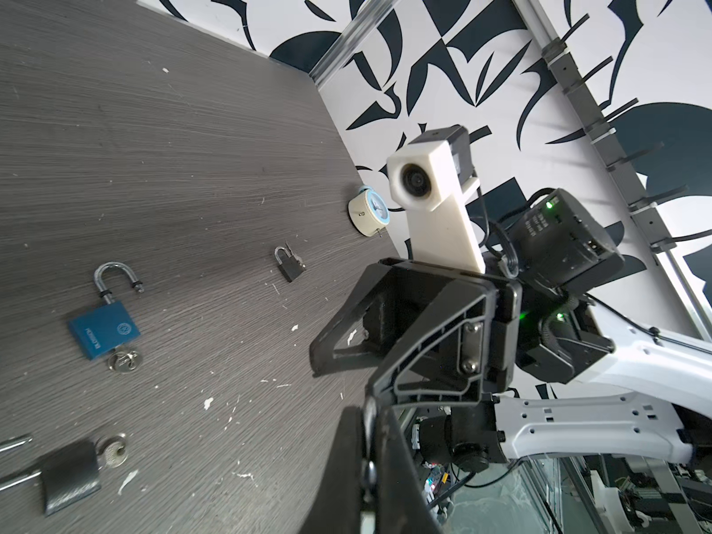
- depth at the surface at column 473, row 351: 6.6 inches
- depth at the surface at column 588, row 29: 19.8 inches
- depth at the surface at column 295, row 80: 26.9 inches
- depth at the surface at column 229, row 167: 17.5 inches
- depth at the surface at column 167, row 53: 17.3 inches
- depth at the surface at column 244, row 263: 15.8 inches
